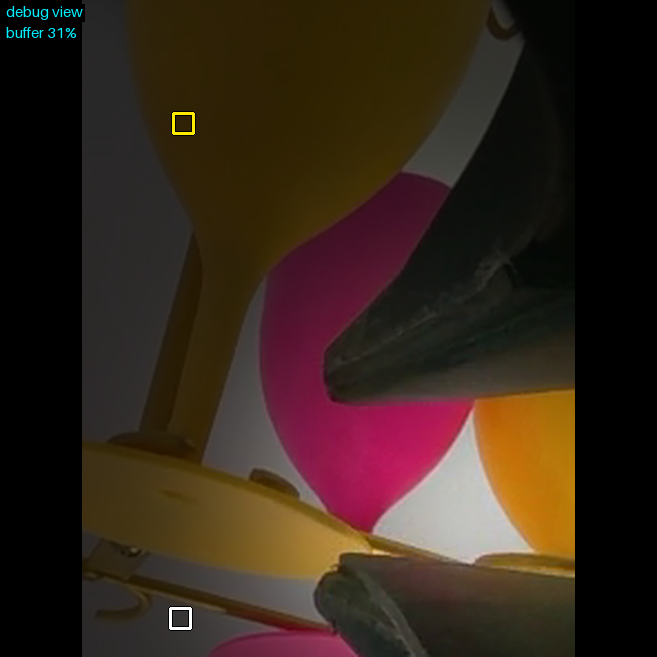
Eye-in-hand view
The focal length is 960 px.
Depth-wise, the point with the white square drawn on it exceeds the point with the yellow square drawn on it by 24.3 cm.
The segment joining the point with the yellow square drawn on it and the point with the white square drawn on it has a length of 30.4 cm.
